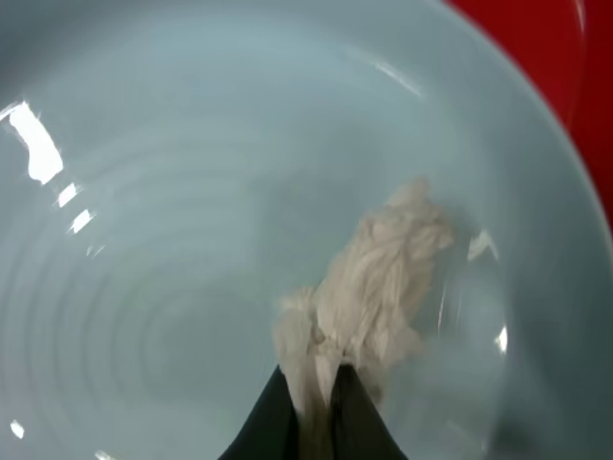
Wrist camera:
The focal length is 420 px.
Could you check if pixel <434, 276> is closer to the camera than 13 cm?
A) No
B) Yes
B
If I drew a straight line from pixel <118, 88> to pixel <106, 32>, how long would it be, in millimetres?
12 mm.
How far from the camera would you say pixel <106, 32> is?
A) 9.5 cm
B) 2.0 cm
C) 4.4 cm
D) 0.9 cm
A
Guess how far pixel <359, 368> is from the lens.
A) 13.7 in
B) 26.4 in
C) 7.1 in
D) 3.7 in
D
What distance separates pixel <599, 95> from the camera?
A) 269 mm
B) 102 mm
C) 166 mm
B
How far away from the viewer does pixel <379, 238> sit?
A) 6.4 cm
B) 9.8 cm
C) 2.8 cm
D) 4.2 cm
B
